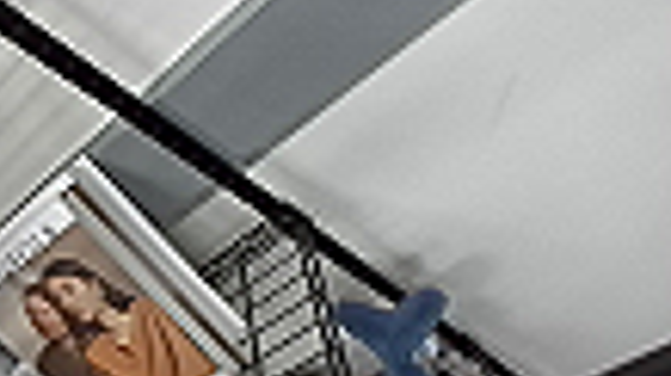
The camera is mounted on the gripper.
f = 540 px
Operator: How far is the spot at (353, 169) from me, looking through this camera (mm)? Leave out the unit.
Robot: 660
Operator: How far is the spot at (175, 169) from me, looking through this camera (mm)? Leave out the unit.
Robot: 555
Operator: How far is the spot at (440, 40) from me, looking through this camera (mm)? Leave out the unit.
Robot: 554
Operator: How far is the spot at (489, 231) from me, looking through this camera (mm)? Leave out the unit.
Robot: 798
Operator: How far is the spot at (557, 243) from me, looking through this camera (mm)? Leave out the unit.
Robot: 846
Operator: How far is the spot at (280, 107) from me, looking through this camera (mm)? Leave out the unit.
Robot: 538
